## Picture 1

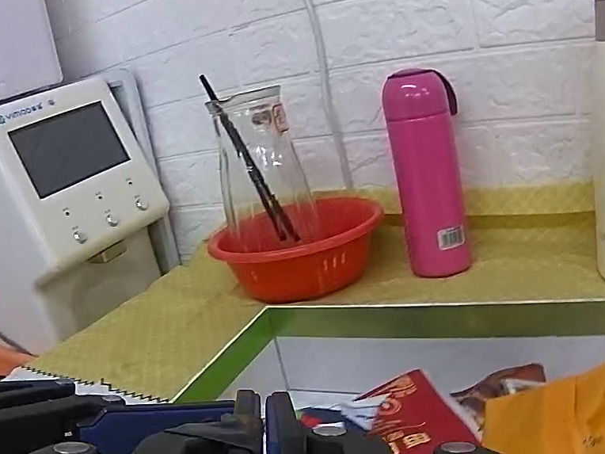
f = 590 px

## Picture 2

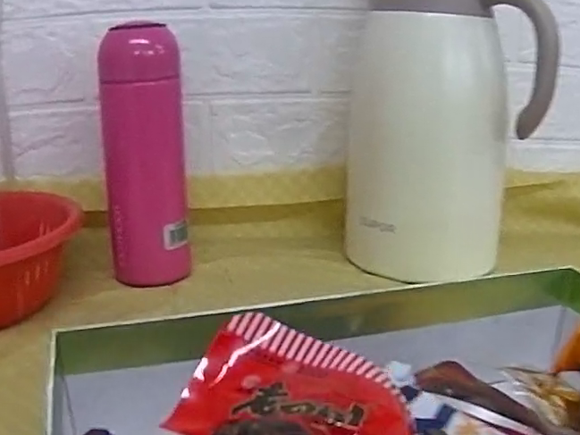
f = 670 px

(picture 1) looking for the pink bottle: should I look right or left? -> right
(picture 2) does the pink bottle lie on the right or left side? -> left
